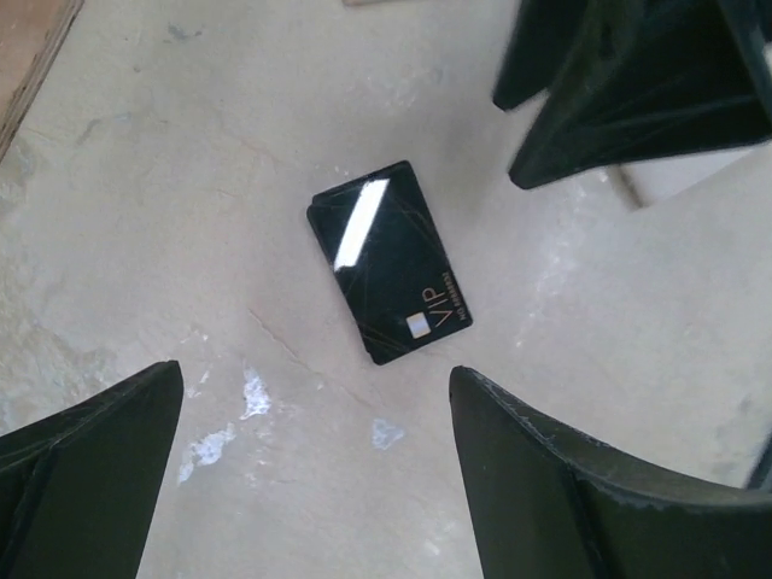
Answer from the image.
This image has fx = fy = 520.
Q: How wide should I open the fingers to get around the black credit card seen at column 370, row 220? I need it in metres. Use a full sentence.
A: Side to side, the width of the black credit card seen at column 370, row 220 is about 0.05 metres.
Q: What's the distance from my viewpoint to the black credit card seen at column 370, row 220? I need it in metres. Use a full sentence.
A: From the viewpoint of this photo, the black credit card seen at column 370, row 220 is 0.26 metres away.
